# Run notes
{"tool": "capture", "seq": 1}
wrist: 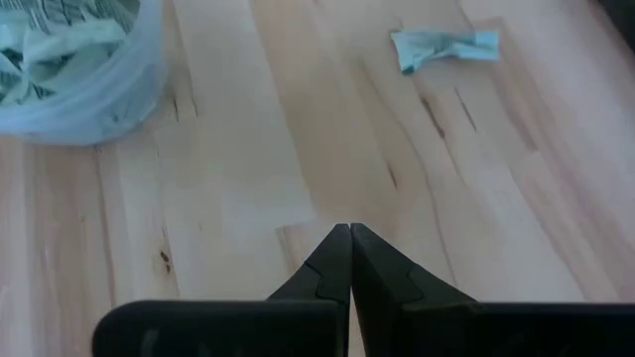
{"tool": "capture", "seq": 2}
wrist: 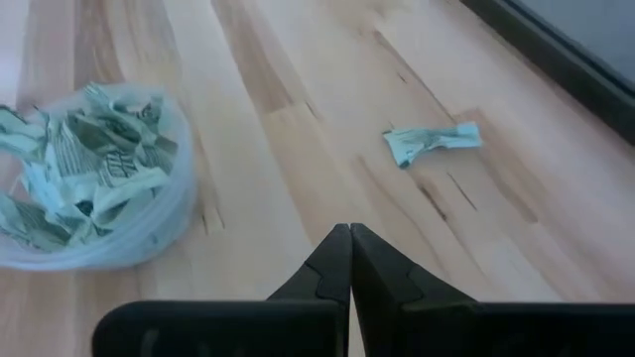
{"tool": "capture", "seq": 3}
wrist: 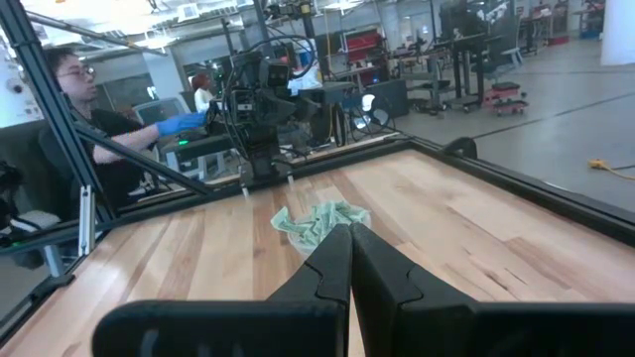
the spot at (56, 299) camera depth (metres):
0.474
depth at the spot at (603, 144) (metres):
2.612
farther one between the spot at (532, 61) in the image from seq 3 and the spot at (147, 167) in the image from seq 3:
spot at (532, 61) in the image from seq 3
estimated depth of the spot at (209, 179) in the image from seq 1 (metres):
0.161
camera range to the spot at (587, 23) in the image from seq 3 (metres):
4.122
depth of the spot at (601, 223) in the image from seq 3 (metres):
0.359
